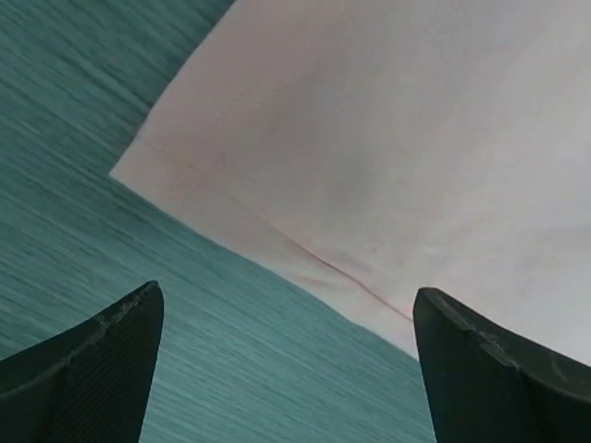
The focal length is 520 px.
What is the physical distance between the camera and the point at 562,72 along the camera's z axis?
0.17 metres

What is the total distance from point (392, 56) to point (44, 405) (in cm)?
13.1

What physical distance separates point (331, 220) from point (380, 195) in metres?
0.02

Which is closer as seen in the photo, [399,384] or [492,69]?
[492,69]

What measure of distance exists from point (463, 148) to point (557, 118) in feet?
0.12

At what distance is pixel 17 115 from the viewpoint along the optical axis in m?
0.15

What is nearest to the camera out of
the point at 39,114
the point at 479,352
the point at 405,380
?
the point at 479,352

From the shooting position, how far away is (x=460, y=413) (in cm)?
10.9

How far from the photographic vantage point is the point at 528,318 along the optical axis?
0.704 ft

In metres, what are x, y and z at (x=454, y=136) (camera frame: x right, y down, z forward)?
(0.053, -0.028, 0.174)

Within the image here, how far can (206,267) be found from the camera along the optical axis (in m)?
0.18

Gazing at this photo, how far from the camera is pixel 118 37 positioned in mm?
144

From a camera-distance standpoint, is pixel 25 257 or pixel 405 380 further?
pixel 405 380

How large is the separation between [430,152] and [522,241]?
0.06 metres

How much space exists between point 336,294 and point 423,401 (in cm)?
7.5

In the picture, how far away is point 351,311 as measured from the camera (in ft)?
0.65

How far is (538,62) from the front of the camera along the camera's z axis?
168mm

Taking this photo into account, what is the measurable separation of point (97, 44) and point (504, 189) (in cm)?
14.2

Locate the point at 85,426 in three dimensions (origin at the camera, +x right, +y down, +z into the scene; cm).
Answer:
(-3.8, 3.7, 9.4)

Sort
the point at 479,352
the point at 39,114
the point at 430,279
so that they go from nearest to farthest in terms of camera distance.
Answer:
the point at 479,352
the point at 39,114
the point at 430,279

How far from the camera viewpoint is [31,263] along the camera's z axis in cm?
16.7

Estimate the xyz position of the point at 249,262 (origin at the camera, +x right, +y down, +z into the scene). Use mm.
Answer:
(-16, 14, 181)
